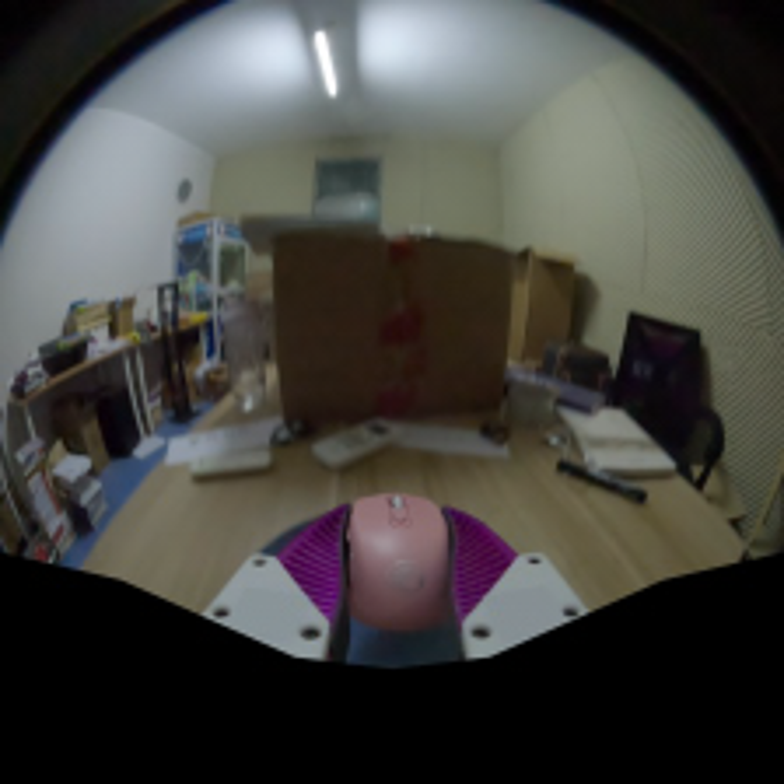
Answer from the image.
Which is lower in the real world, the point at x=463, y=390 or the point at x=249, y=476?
The point at x=249, y=476

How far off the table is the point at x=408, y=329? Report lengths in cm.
Approximately 16 cm

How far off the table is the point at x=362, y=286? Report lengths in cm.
Approximately 23 cm

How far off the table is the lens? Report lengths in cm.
Approximately 22 cm

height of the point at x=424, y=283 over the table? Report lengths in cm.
Approximately 23 cm

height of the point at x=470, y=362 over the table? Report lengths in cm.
Approximately 10 cm

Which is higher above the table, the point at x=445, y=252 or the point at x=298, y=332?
The point at x=445, y=252

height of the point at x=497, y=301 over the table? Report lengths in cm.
Approximately 21 cm

